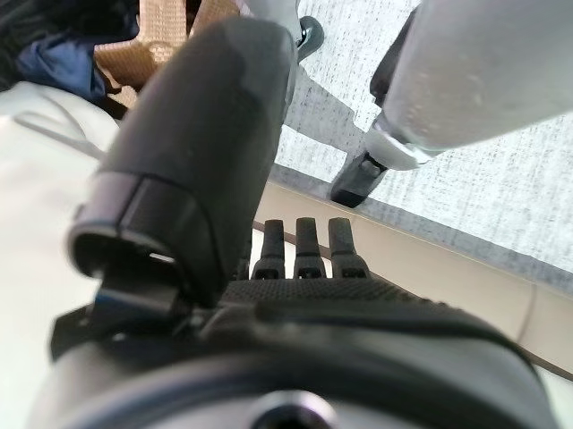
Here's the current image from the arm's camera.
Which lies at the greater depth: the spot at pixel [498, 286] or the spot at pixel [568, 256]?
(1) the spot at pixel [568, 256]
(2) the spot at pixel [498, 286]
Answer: (1)
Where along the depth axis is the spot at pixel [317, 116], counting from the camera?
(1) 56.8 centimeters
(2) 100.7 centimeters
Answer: (1)
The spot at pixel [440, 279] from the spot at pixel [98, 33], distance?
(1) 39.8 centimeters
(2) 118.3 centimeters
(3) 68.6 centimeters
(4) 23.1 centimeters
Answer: (3)
